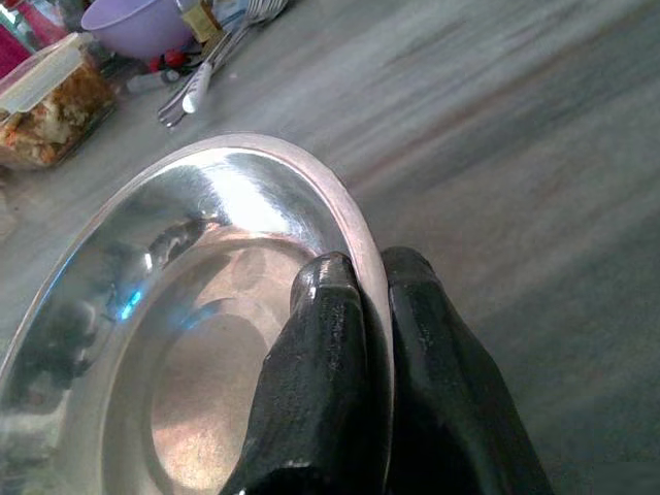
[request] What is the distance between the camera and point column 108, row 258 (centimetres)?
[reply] 16.0 cm
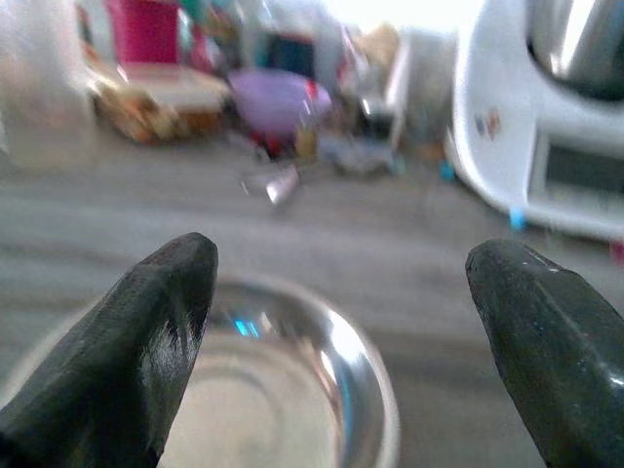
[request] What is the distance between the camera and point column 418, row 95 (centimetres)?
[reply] 61.2 cm
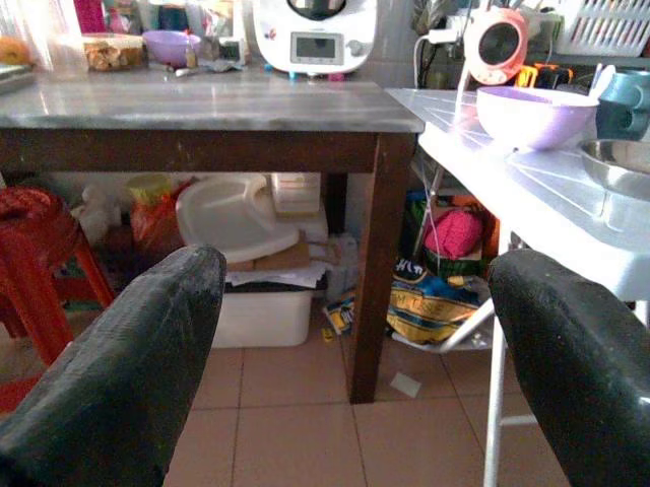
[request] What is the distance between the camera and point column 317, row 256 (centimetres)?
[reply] 112.5 cm
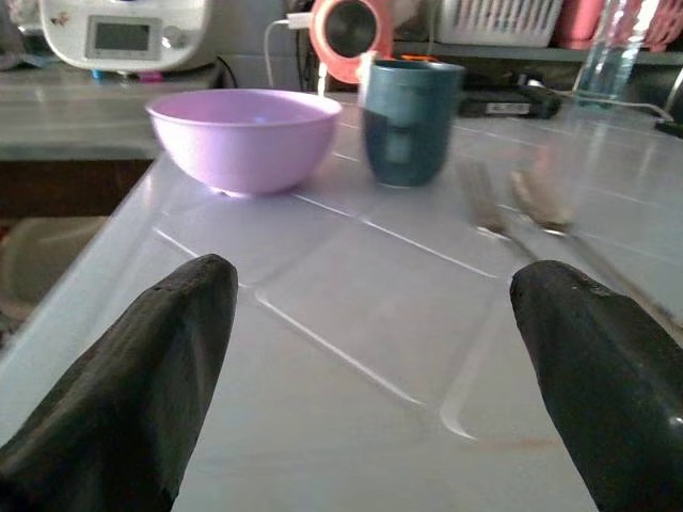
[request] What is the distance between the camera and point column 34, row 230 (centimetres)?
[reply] 106.3 cm
